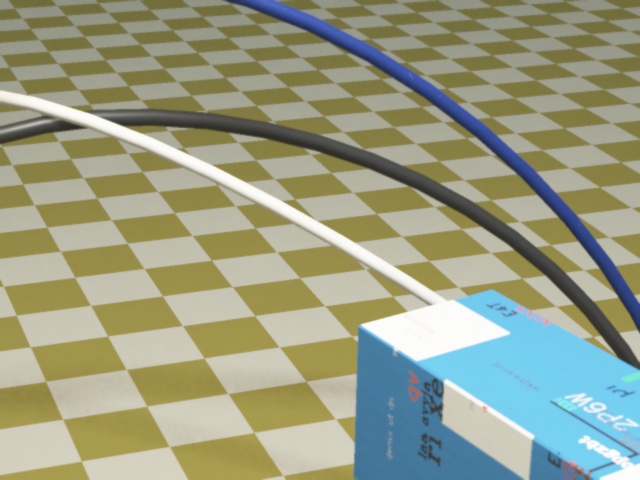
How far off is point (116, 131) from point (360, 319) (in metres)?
0.39

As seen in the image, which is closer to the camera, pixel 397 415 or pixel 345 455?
pixel 397 415

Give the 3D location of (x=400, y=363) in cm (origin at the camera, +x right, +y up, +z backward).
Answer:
(2.8, -4.4, -54.0)

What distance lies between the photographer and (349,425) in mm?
887

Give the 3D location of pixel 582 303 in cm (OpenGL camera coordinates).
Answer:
(13.0, -3.1, -75.7)

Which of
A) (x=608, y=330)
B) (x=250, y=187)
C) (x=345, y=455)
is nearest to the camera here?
(x=250, y=187)

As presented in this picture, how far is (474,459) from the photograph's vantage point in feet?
1.68

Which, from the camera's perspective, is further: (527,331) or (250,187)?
(250,187)

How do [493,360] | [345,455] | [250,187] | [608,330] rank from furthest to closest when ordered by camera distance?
[345,455] > [608,330] > [250,187] > [493,360]

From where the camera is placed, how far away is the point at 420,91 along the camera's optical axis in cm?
65.3

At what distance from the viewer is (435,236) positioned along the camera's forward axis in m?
1.16

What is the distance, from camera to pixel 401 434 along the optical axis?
0.55 meters

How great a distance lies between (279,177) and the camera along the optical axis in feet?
4.19

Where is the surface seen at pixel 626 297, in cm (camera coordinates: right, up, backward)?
(14.3, -2.7, -71.3)

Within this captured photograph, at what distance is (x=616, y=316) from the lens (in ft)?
3.39

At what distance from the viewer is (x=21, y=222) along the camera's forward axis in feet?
3.85

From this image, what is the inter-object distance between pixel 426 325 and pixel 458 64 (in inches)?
42.58

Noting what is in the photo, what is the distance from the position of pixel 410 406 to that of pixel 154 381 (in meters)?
0.42

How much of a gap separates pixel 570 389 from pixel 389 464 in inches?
3.17

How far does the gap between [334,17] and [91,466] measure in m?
1.04

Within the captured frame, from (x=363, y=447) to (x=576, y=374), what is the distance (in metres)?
0.09

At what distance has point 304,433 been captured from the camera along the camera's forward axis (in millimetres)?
878

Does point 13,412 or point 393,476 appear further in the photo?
point 13,412
